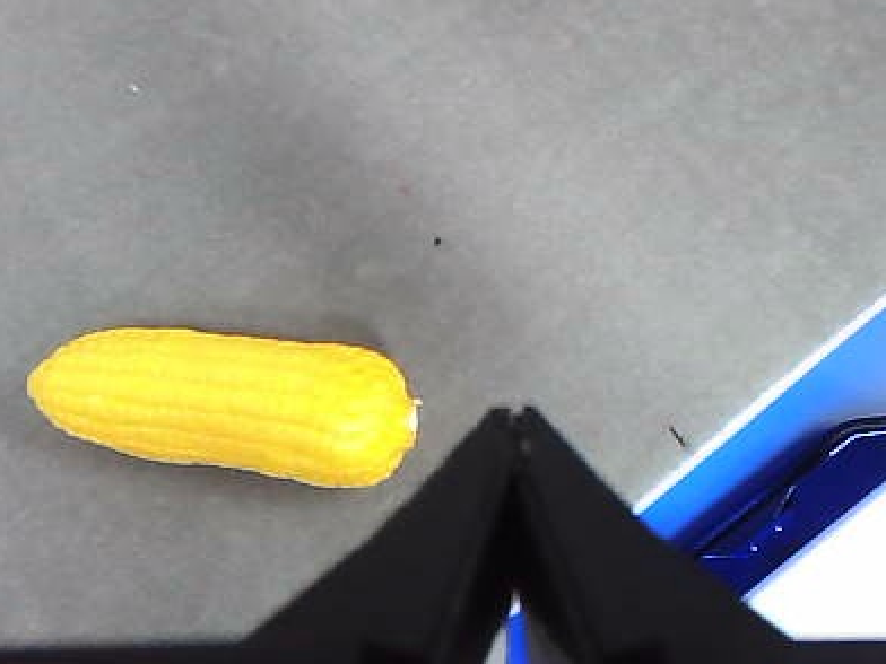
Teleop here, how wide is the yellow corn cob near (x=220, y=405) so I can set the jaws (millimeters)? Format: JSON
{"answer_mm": 44}
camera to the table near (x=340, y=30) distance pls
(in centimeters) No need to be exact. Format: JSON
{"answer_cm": 43}
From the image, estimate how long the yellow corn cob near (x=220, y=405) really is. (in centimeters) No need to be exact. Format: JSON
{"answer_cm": 13}
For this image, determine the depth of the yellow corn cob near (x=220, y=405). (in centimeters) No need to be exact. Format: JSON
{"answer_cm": 33}
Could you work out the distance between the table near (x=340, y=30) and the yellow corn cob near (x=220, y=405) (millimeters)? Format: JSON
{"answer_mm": 171}
